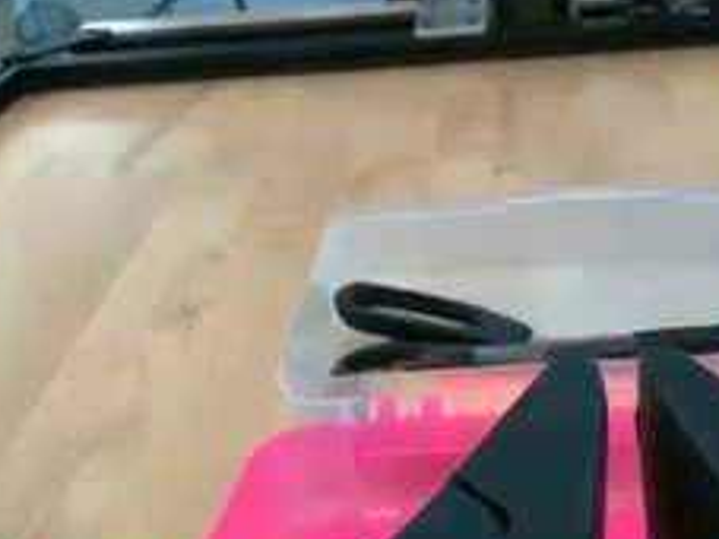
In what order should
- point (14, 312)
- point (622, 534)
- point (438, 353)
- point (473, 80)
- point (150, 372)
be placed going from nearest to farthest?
point (622, 534) < point (438, 353) < point (150, 372) < point (14, 312) < point (473, 80)

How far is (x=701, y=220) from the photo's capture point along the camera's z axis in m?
0.420

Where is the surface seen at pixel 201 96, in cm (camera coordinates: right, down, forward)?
(-10.5, -11.9, 72.0)

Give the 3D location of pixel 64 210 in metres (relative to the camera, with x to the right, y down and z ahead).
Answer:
(-0.155, -0.033, 0.580)

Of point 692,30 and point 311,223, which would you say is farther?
point 692,30

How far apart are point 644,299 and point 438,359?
0.308ft

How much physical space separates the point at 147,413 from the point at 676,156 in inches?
12.10

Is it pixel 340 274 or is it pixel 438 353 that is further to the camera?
pixel 340 274

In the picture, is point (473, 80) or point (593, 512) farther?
point (473, 80)

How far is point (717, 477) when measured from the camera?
0.075 meters

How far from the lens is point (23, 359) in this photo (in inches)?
17.76

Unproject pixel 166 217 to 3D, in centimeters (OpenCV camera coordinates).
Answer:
(-9.8, -2.8, 55.5)

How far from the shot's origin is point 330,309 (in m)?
0.428

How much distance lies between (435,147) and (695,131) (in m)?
0.150

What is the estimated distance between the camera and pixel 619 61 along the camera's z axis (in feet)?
2.228

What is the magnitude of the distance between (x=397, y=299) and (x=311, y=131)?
24.8 cm

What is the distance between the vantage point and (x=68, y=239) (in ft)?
1.796

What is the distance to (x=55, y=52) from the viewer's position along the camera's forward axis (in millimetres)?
795

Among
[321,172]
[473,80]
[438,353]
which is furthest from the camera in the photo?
[473,80]

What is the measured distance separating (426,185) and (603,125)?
121 mm

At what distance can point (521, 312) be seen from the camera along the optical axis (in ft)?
1.349

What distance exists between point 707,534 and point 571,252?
365 mm

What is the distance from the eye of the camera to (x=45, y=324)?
0.475 m
